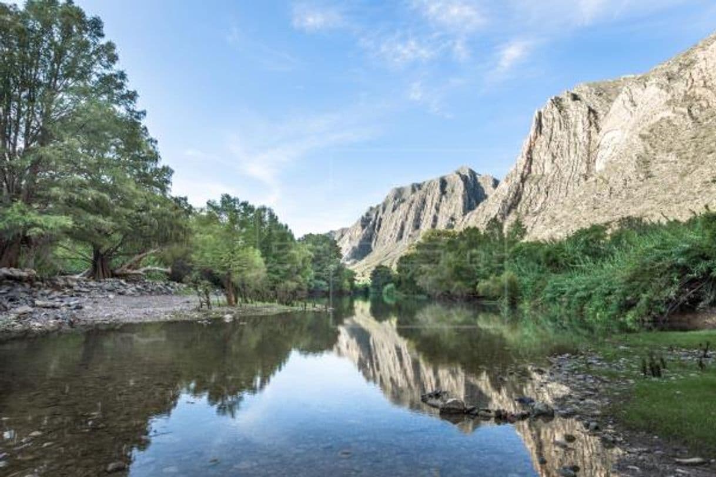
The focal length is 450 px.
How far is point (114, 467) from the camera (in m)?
7.805
